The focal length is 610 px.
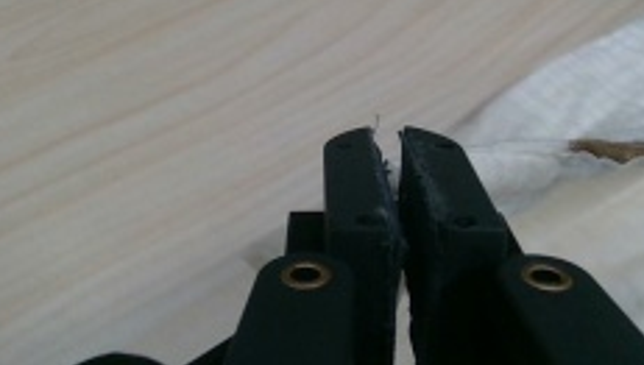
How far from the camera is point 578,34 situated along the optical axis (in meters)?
0.254

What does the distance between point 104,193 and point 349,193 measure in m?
0.145

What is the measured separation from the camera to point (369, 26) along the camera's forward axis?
254 mm

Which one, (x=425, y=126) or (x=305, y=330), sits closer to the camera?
(x=305, y=330)

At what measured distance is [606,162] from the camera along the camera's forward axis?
0.712ft

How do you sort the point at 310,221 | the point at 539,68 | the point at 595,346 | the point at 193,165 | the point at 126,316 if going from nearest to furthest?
the point at 595,346 < the point at 310,221 < the point at 126,316 < the point at 193,165 < the point at 539,68

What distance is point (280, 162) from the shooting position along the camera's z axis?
0.217 m

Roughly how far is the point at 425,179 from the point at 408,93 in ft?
0.492

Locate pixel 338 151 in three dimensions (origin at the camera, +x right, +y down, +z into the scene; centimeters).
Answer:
(0.3, -0.5, 10.3)

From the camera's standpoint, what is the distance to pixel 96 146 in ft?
0.721

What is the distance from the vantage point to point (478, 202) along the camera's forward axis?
8.4cm

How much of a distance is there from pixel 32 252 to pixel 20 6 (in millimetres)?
119

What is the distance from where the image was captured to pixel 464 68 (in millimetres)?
242

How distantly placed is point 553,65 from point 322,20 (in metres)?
0.098

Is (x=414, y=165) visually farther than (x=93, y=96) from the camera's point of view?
No

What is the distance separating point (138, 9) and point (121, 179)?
0.280 feet

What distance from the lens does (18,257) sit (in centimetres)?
19.7

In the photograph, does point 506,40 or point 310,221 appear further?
point 506,40

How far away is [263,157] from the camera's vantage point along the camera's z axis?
0.218 metres

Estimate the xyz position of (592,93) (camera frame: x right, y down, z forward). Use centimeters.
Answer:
(10.8, -3.6, 23.6)

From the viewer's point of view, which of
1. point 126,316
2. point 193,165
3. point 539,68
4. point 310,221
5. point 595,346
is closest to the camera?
point 595,346

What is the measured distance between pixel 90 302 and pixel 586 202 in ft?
0.549

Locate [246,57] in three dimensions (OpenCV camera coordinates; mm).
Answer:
(-30, -51, 243)
